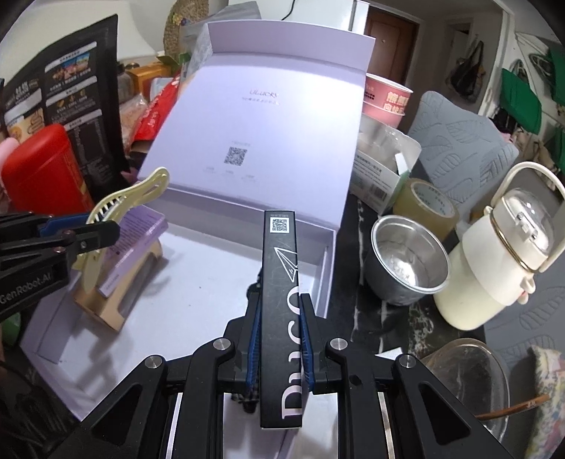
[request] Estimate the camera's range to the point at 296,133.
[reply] 0.212 metres
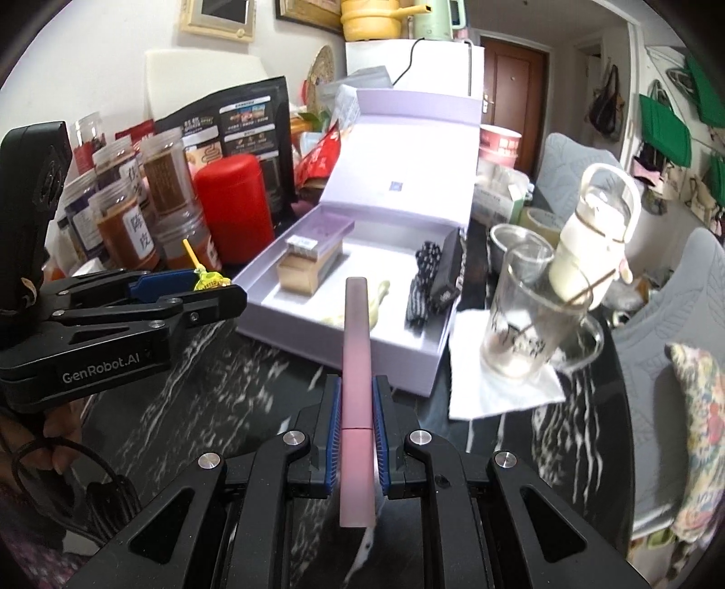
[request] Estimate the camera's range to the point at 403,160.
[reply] 0.383 metres
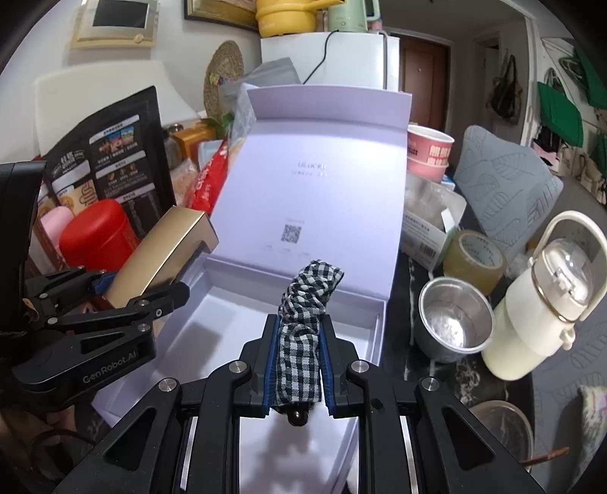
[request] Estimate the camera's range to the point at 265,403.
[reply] 0.063 metres
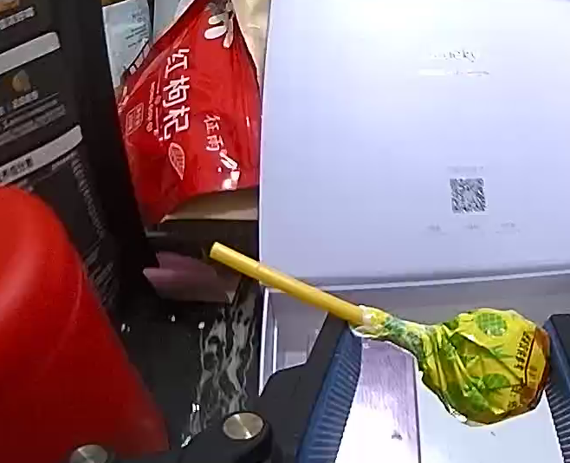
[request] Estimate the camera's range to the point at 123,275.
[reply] 0.319 metres
